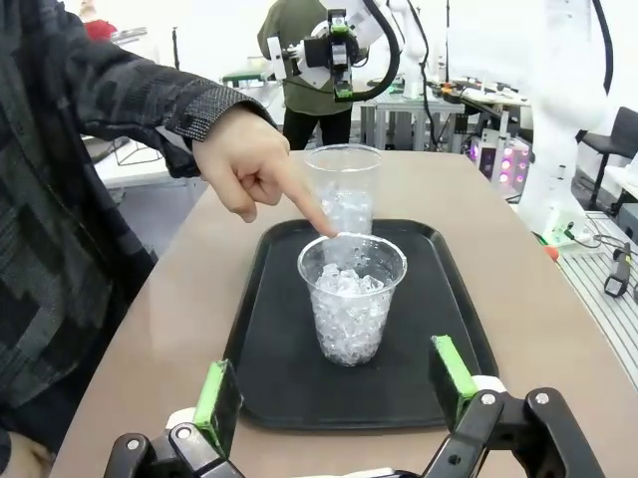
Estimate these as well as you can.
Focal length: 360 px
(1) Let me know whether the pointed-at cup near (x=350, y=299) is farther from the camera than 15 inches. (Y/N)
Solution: N
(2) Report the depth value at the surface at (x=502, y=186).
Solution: roughly 97.4 inches
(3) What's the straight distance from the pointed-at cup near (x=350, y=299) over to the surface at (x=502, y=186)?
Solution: roughly 103.5 inches
